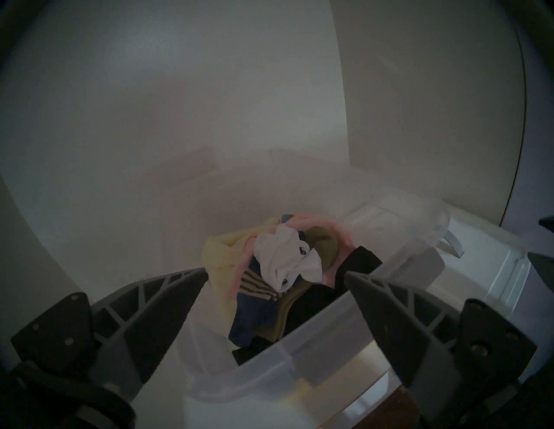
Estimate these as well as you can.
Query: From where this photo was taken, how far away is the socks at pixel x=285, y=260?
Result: 30.0 cm.
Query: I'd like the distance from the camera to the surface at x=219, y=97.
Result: 49.5 cm.
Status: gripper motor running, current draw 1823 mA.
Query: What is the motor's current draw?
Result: 1823 mA
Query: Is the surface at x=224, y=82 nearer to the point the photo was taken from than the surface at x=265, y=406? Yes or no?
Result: No.
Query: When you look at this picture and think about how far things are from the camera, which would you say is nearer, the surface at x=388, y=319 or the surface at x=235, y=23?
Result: The surface at x=388, y=319.
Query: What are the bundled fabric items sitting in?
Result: They are sitting in a see-through bin with pale walls behind it.
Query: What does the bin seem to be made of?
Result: It seems to be made of clear plastic.
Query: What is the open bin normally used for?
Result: It is normally used for storing and organizing things.
